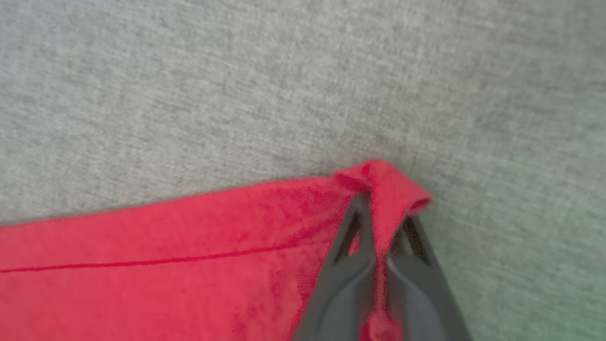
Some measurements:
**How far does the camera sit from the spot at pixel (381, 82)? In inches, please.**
The depth is 3.4 in.

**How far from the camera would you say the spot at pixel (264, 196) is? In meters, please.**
Its depth is about 0.096 m.

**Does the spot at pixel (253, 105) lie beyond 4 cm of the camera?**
Yep.

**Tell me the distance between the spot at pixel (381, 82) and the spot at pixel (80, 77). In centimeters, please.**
7.6 cm

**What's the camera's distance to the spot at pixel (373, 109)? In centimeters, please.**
Depth: 8.7 cm.

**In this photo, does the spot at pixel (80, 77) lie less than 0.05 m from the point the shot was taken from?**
Nope.

